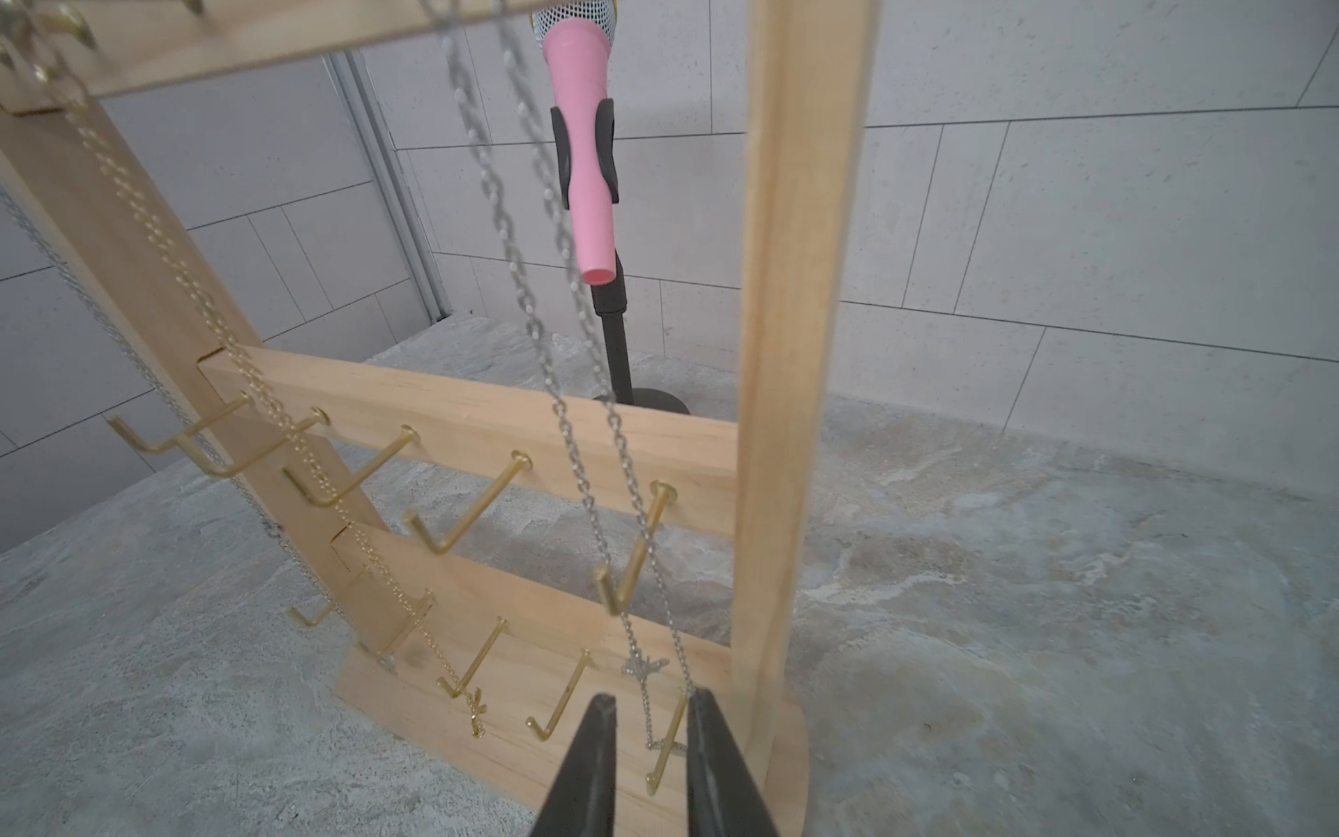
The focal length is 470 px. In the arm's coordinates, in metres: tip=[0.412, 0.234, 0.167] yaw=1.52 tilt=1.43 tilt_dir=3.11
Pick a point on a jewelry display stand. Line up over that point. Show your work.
Jewelry display stand: at (783, 363)
Where the gripper would land: below the image
Gap right in the image: about 0.026 m
Gap up in the image: about 0.013 m
Image right, in the arm's axes = (cos(yaw), sin(yaw)) = (cos(1.52), sin(1.52)) = (0.051, 0.999)
Image up, in the arm's axes = (-sin(yaw), cos(yaw)) = (-0.999, 0.051)
Move = gap right * image right + gap up * image up = 0.026 * (0.051, 0.999) + 0.013 * (-0.999, 0.051) = (-0.012, 0.027) m
New position = tip + move = (0.412, 0.234) + (-0.012, 0.027) = (0.400, 0.261) m
Length of the move = sqrt((-0.012)^2 + 0.027^2) = 0.030 m
Lined up before the move (within 0.02 m)? 0.030 >= 0.02, so no
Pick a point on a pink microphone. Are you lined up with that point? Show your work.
Pink microphone: at (583, 145)
Where the gripper would land: below the image
Gap right in the image: about -0.032 m
Gap up in the image: about 0.254 m
Image right, in the arm's axes = (cos(yaw), sin(yaw)) = (cos(1.52), sin(1.52)) = (0.051, 0.999)
Image up, in the arm's axes = (-sin(yaw), cos(yaw)) = (-0.999, 0.051)
Move = gap right * image right + gap up * image up = -0.032 * (0.051, 0.999) + 0.254 * (-0.999, 0.051) = (-0.255, -0.019) m
New position = tip + move = (0.412, 0.234) + (-0.255, -0.019) = (0.157, 0.215) m
Length of the move = sqrt((-0.255)^2 + (-0.019)^2) = 0.256 m
Lined up (within 0.02 m)? 0.256 >= 0.02, so no
